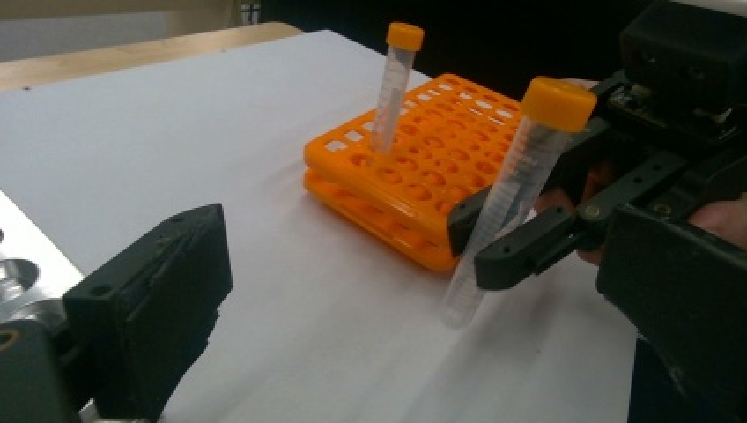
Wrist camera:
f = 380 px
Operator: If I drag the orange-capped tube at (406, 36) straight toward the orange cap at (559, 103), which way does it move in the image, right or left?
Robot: right
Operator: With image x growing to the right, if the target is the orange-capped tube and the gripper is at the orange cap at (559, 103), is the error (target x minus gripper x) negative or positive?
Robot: negative
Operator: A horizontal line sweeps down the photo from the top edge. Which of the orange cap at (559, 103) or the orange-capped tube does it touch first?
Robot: the orange-capped tube
